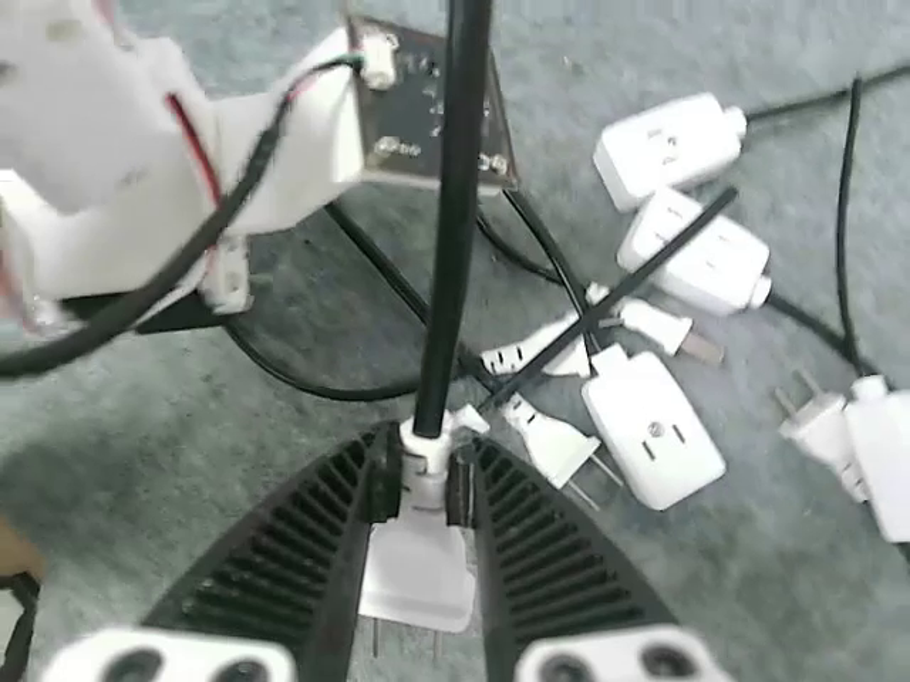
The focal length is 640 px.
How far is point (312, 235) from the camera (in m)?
0.25
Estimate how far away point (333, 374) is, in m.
0.24
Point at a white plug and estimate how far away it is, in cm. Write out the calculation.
Pixel: (684, 141)
Edges: (600, 174), (744, 119)
Span in pixels = sqrt((744 - 600)**2 + (174 - 119)**2) = 154 px
Actual span ~ 6.2 cm
Distance = focal length * actual span / span in pixels = 640 * 6.2 / 154 = 25.8 cm
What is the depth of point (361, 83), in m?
0.14
